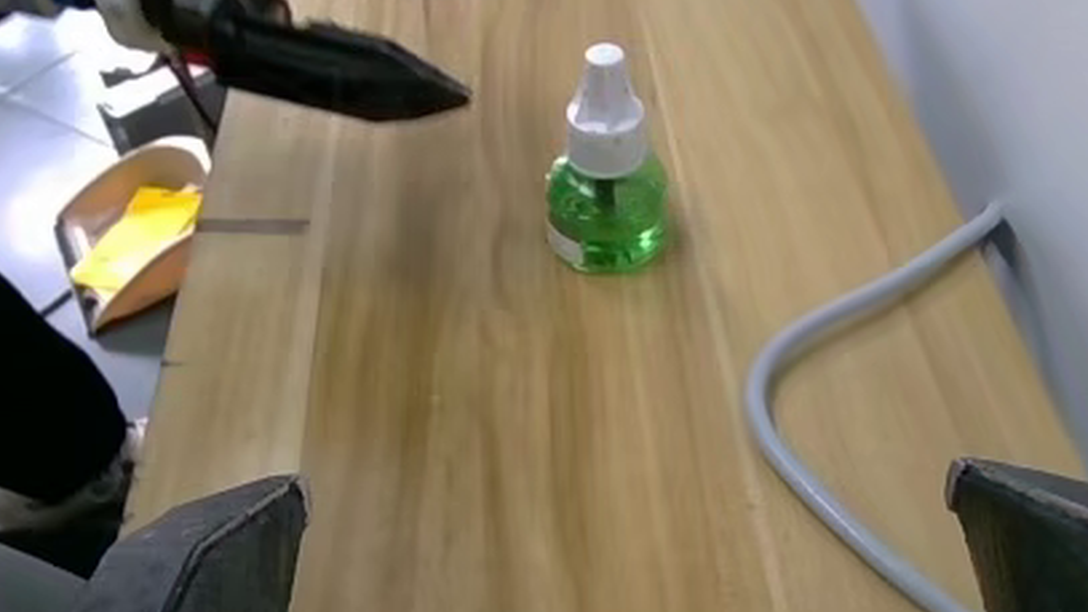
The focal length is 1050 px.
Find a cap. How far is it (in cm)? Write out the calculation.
Position in the image: (608, 116)
Edges: (608, 44), (608, 177)
Size in pixels = 177 - 44 = 133 px
Physical size ≈ 4.4 cm
Distance = focal length * physical size / size in pixels = 1050 * 4.4 / 133 = 34.7 cm
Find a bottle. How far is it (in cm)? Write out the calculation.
Position in the image: (608, 183)
Edges: (608, 44), (608, 271)
Size in pixels = 271 - 44 = 227 px
Physical size ≈ 8.0 cm
Distance = focal length * physical size / size in pixels = 1050 * 8.0 / 227 = 37.0 cm
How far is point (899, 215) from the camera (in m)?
0.40
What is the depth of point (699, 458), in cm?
32.8
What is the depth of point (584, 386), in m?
0.35
